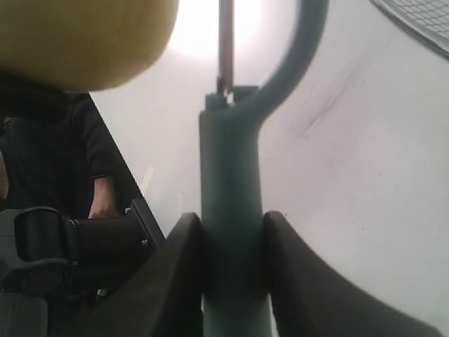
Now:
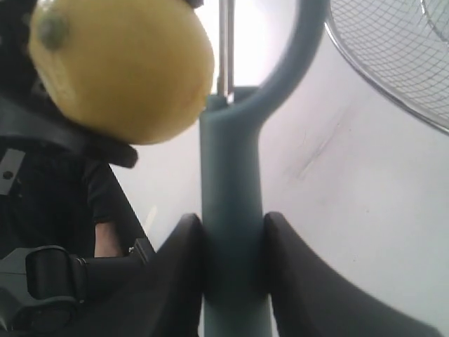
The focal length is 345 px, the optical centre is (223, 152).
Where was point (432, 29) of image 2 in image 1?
out of view
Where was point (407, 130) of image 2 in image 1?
[433, 80]
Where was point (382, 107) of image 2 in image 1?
[403, 53]
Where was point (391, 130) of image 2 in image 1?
[413, 81]
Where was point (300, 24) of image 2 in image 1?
moved
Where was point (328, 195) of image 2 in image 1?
[335, 156]
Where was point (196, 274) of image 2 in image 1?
on the gripper
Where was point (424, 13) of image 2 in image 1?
out of view
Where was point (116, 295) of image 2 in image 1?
on the gripper
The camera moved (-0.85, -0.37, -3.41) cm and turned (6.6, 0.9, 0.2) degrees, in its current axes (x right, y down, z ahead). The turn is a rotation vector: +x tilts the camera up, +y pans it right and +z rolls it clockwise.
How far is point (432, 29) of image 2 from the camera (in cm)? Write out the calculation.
In image 1: out of view, so can't triangulate
Estimated depth ≈ 25.9 cm
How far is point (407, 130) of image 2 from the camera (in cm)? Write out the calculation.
In image 1: (433, 80)
Lens distortion: small
Without the rotation = (433, 80) rotated by (-6.6, -0.9, -0.2) degrees = (422, 120)
Shift in x = 422 - 407 = 15 px
Pixels from centre = 422 - 223 = 199 px
Depth = (focal length · move right - pixels from centre · move ahead) / shift = (345 · (-0.85) - 199 · (-3.41)) / 15 = (-293.25 - (-678.59)) / 15 = 385.34 / 15 = 25.7 cm
